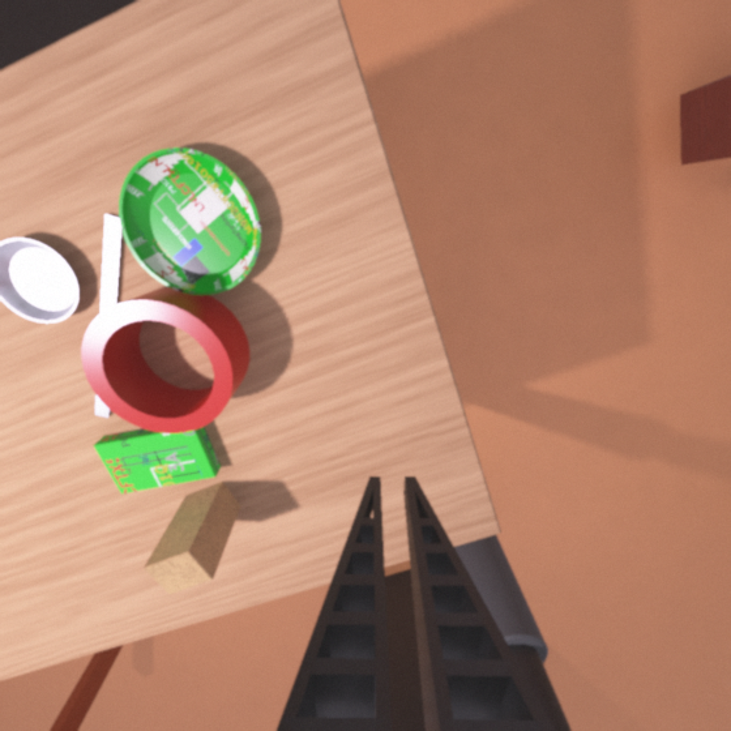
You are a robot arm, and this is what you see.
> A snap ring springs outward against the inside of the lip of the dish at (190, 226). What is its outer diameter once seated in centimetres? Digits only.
9.0
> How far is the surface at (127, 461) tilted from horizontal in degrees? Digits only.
0
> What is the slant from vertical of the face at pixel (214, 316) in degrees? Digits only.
0
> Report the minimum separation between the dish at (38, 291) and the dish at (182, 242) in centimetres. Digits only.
5.0
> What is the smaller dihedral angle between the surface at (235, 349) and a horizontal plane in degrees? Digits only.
90
